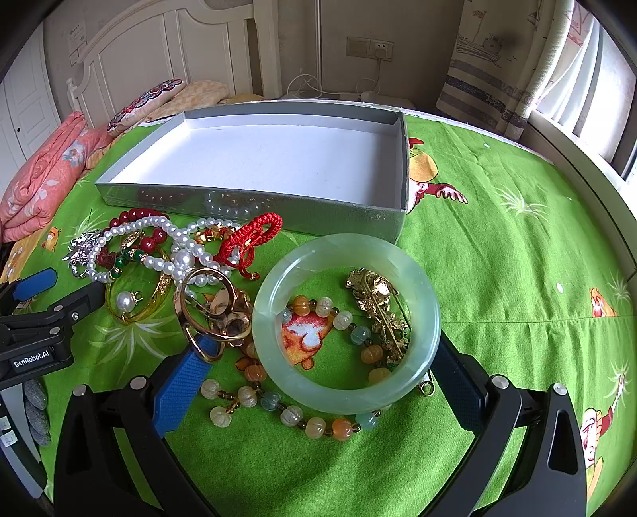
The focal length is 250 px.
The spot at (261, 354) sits 85 millimeters from the camera.
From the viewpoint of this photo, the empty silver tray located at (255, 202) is 140 millimeters away.
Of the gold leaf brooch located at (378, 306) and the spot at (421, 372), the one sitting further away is the gold leaf brooch located at (378, 306).
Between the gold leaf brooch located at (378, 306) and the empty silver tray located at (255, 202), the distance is 92 millimeters.
